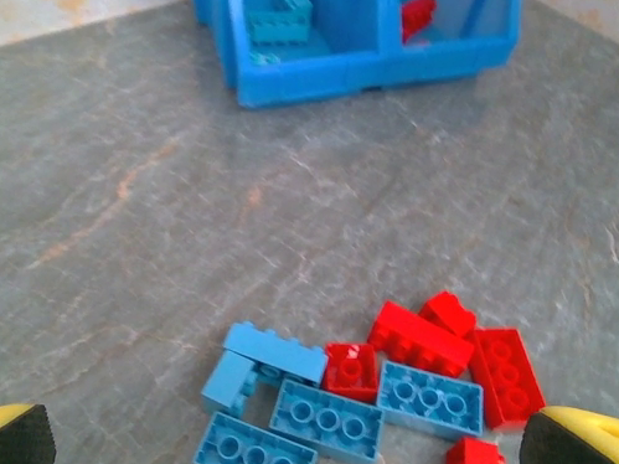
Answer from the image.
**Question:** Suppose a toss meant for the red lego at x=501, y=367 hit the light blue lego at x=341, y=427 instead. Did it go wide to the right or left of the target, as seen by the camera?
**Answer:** Left.

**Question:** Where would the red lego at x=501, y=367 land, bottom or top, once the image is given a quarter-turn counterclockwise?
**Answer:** Top.

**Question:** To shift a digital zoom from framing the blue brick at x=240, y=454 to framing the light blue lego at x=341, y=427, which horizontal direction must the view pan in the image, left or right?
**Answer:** Right.

